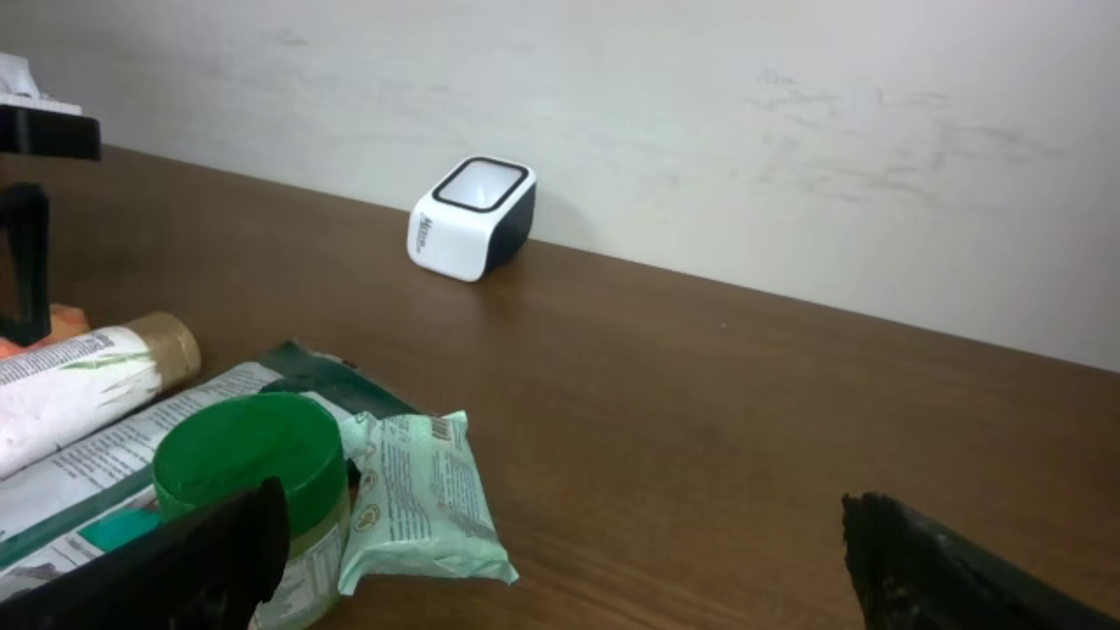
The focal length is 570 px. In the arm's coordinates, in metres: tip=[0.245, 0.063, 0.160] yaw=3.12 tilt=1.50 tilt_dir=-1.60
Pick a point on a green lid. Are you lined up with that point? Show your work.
Green lid: pixel (263, 436)
Going straight down, the gripper lands: below the image
Error right in the image ≈ -0.108 m
Error up in the image ≈ 0.107 m
Image right, in the arm's axes = (cos(yaw), sin(yaw)) = (cos(3.12), sin(3.12)) = (-1.000, 0.022)
Image up, in the arm's axes = (-sin(yaw), cos(yaw)) = (-0.022, -1.000)
Move = error right · image right + error up · image up = -0.108 · (-1.000, 0.022) + 0.107 · (-0.022, -1.000) = (0.106, -0.109) m
Target = tip + move = (0.245, 0.063) + (0.106, -0.109) = (0.351, -0.046) m
Distance to move = √(0.106² + (-0.109)²) = 0.152 m
Lined up (within 0.02 m)? 0.152 ≥ 0.02, so no
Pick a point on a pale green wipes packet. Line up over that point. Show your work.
Pale green wipes packet: pixel (422, 524)
Going straight down, the gripper lands: below the image
Error right in the image ≈ -0.045 m
Error up in the image ≈ 0.106 m
Image right, in the arm's axes = (cos(yaw), sin(yaw)) = (cos(3.12), sin(3.12)) = (-1.000, 0.022)
Image up, in the arm's axes = (-sin(yaw), cos(yaw)) = (-0.022, -1.000)
Move = error right · image right + error up · image up = -0.045 · (-1.000, 0.022) + 0.106 · (-0.022, -1.000) = (0.043, -0.107) m
Target = tip + move = (0.245, 0.063) + (0.043, -0.107) = (0.288, -0.044) m
Distance to move = √(0.043² + (-0.107)²) = 0.115 m
Lined up before moving (within 0.02 m)? 0.115 ≥ 0.02, so no
